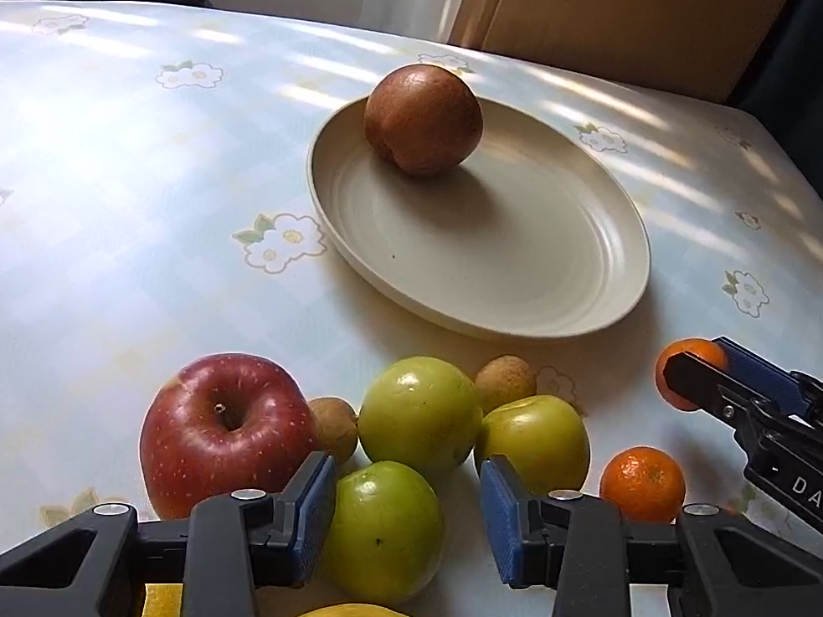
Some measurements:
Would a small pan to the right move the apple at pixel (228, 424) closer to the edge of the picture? yes
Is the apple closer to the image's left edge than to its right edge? yes
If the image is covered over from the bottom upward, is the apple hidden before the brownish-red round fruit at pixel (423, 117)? yes
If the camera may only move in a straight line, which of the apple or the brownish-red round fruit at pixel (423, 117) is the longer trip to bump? the brownish-red round fruit
